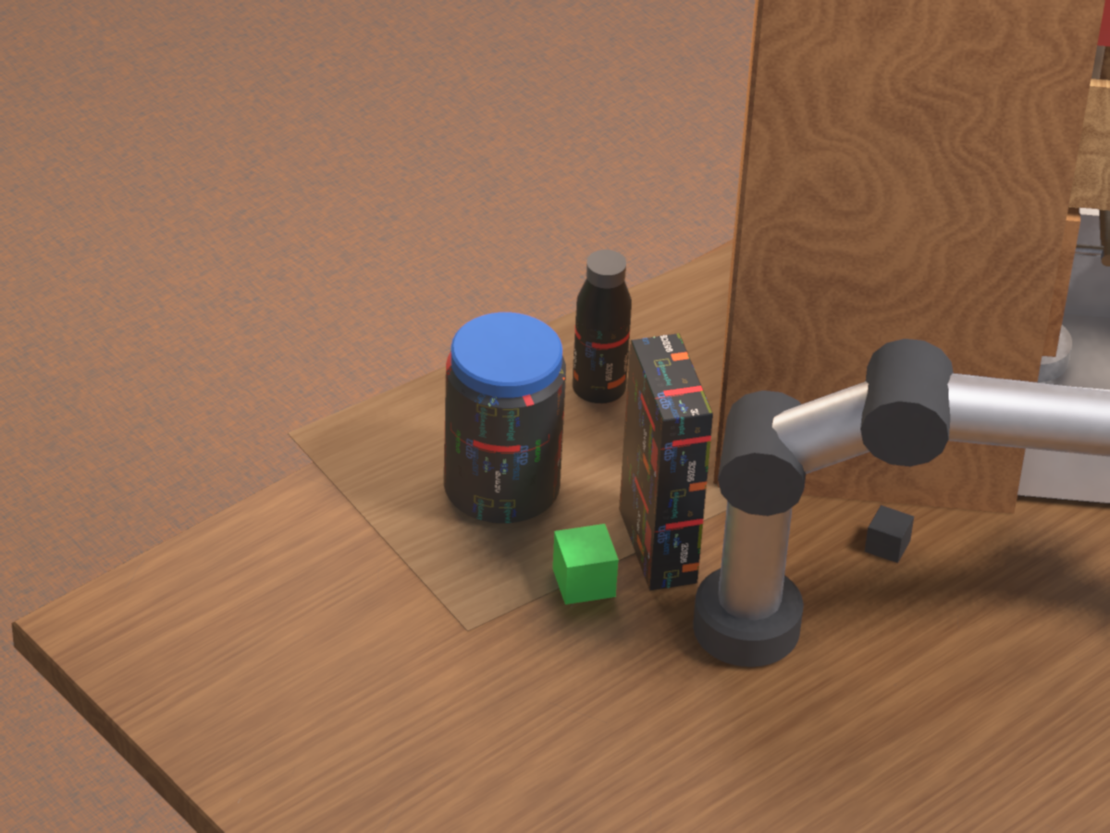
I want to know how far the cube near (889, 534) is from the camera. 2.51 meters
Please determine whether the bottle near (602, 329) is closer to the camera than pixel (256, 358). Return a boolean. true
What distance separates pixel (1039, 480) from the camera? 2.56 meters
